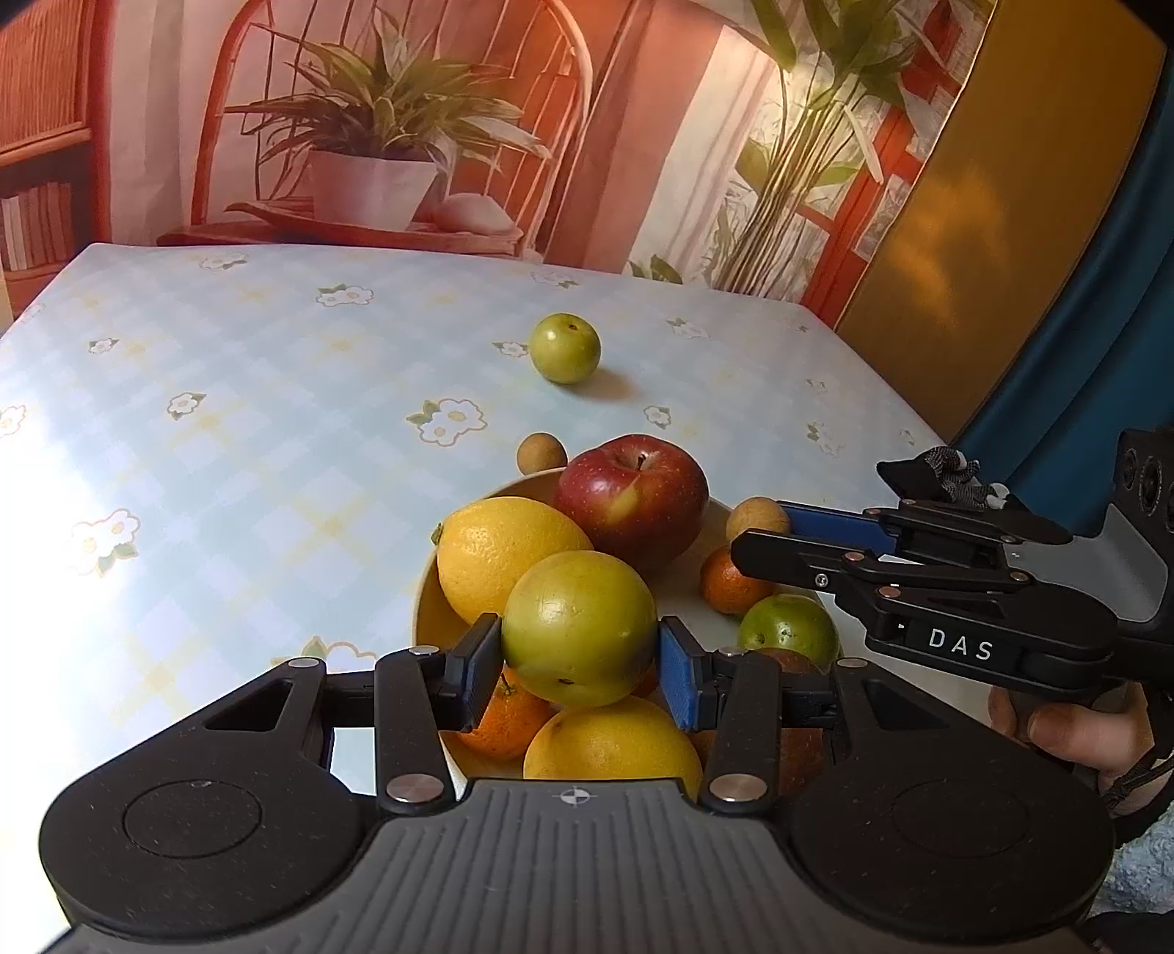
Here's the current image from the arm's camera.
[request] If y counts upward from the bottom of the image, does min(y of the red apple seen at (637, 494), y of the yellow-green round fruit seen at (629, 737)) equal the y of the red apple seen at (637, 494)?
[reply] No
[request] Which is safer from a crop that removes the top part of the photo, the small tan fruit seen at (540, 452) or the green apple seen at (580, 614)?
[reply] The green apple
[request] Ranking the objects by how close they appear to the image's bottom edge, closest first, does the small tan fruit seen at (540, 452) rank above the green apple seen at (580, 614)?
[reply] No
